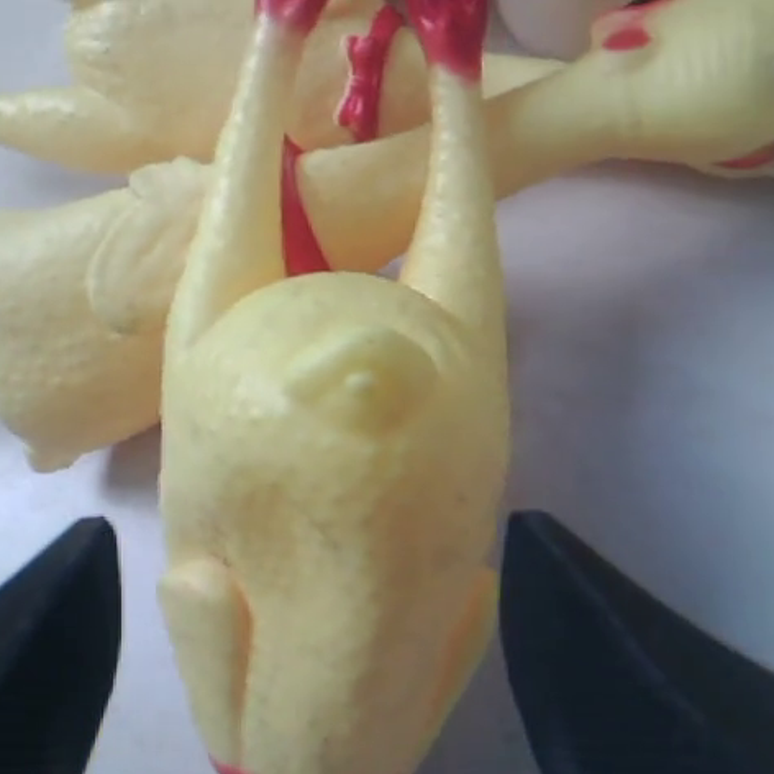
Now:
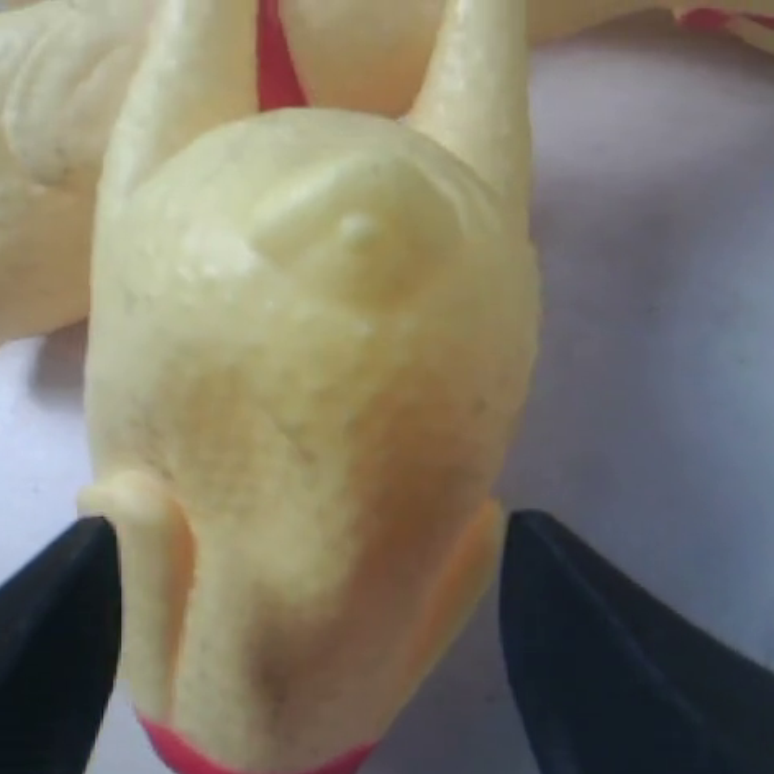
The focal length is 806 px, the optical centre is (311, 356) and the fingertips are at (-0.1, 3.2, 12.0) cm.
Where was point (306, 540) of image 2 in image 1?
[338, 610]
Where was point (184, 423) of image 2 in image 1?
[240, 524]
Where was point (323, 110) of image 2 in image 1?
[336, 274]
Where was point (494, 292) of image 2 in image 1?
[466, 414]
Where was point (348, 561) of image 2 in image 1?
[372, 625]
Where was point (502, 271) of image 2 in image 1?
[472, 397]
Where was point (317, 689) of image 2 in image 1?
[356, 731]
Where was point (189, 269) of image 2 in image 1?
[240, 411]
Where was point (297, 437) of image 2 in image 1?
[325, 531]
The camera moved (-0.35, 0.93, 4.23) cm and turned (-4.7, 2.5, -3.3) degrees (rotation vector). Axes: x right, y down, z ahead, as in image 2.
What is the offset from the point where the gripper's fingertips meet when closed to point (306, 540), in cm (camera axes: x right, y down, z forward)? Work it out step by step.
Match in image 1: (338, 610)
Lens distortion: small
Without the rotation = (338, 610) rotated by (4.7, -2.5, 3.3) degrees = (290, 539)
Disparity in x = 290 − 306 = -16 px
Pixels from centre = 290 − 311 = -21 px
Depth = (focal length × move right − pixels from centre × move ahead) / disparity = (806 × (-0.35) − (-21) × 4.23) / (-16) = (-282.1 − (-88.83)) / (-16) = -193.27 / (-16) = 12.1 cm
Right of the camera = (x − centre x) × depth / focal length = (306 − 311) × 12.1 / 806 = -0.1 cm
Down from the camera = (y − centre y) × depth / focal length = (540 − 356) × 12.1 / 806 = 2.8 cm
Offset = (right, down, depth) − fingertips = (-0.1, 2.8, 12.1) − (-0.1, 3.2, 12.0) = (0.0, -0.4, 0.1) cm
Would closing now pinch that exact spot? yes
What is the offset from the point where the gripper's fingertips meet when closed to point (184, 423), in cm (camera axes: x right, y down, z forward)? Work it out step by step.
Match in image 1: (240, 524)
Lens distortion: small
Without the rotation = (240, 524) rotated by (4.7, -2.5, 3.3) degrees = (198, 451)
Disparity in y = 451 − 423 = 28 px
Pixels from centre = 451 − 356 = 95 px
Depth = (focal length × move down − pixels from centre × move ahead) / disparity = (806 × 0.93 − 95 × 4.23) / 28 = (749.58 − 401.85) / 28 = 347.73 / 28 = 12.4 cm
Right of the camera = (x − centre x) × depth / focal length = (184 − 311) × 12.4 / 806 = -2.0 cm
Down from the camera = (y − centre y) × depth / focal length = (423 − 356) × 12.4 / 806 = 1.0 cm
Offset = (right, down, depth) − fingertips = (-2.0, 1.0, 12.4) − (-0.1, 3.2, 12.0) = (-1.9, -2.2, 0.4) cm
Would closing now pinch that exact spot? no
